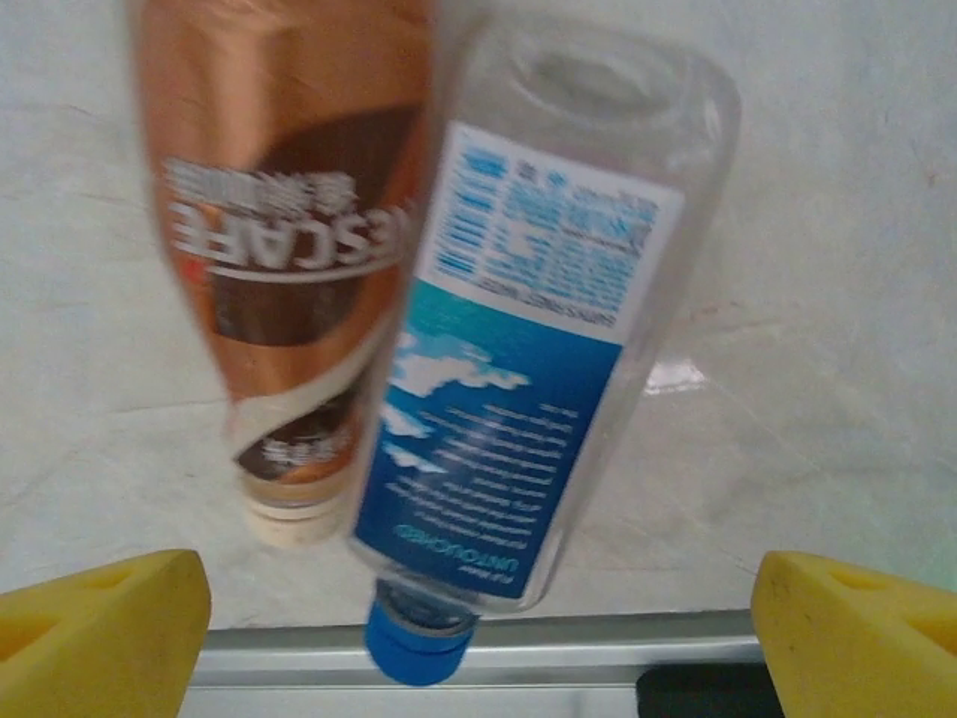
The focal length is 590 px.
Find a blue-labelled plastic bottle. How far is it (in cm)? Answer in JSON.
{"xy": [583, 165], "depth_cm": 9.3}
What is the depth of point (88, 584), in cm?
7.7
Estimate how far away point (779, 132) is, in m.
0.13
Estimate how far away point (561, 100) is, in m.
0.14
